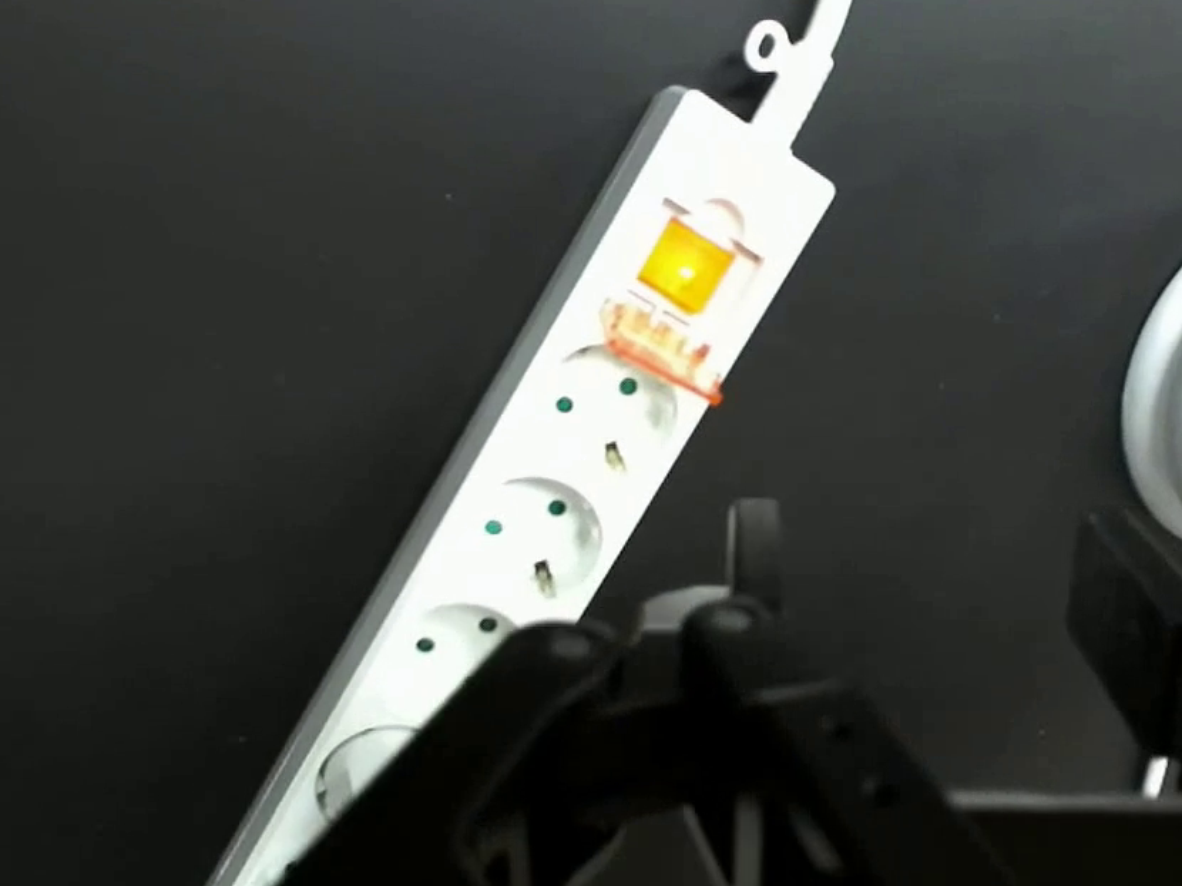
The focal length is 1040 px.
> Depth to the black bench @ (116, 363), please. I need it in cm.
28.1 cm
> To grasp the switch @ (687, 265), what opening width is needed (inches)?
0.8 in
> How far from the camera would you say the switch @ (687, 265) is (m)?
0.277 m
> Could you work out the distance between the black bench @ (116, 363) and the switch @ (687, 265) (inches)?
6.1 in
